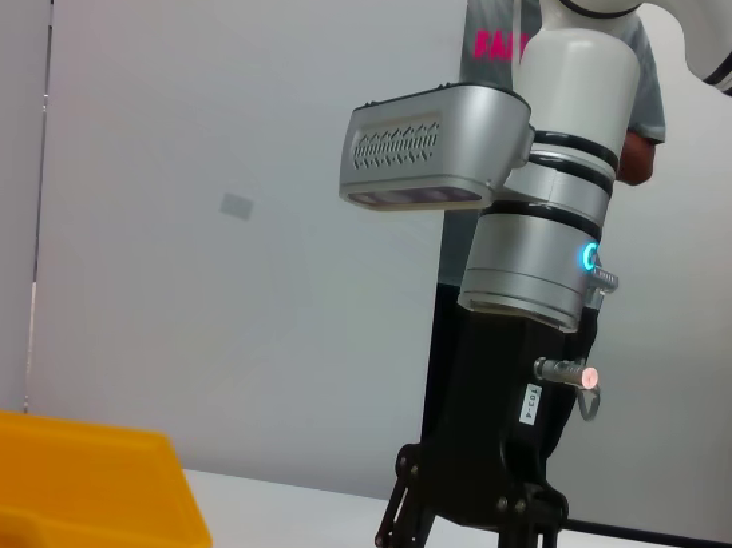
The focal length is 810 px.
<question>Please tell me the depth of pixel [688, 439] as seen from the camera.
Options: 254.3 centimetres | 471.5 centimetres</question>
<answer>254.3 centimetres</answer>
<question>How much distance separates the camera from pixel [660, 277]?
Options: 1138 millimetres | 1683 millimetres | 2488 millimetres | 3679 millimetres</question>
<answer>2488 millimetres</answer>
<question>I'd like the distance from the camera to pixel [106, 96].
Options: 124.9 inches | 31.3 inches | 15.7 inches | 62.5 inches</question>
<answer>31.3 inches</answer>
